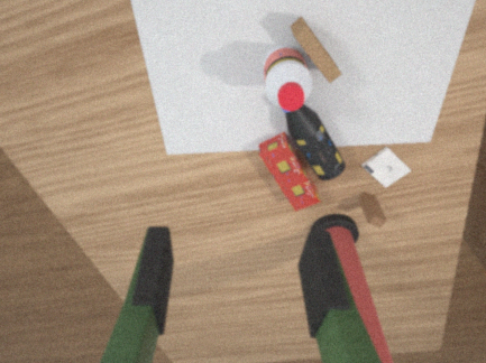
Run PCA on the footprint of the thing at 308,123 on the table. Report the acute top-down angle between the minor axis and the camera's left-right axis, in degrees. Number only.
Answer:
34
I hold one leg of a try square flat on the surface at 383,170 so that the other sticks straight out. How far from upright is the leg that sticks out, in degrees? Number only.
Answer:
0
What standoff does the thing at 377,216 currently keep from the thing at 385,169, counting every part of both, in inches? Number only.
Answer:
1.1
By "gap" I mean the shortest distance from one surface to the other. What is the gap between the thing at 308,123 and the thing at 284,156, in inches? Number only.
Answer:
0.3
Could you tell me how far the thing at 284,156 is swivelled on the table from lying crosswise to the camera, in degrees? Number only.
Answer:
60
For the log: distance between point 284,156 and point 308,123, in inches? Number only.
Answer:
2.6
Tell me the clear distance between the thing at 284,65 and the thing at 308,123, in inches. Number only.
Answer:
0.3
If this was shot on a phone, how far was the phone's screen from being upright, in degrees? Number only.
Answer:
53
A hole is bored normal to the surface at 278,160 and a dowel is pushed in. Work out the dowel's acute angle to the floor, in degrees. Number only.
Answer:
90
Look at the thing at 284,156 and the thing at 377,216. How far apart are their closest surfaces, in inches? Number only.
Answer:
3.1
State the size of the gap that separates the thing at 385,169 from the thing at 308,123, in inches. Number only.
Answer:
1.7
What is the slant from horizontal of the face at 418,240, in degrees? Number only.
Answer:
0
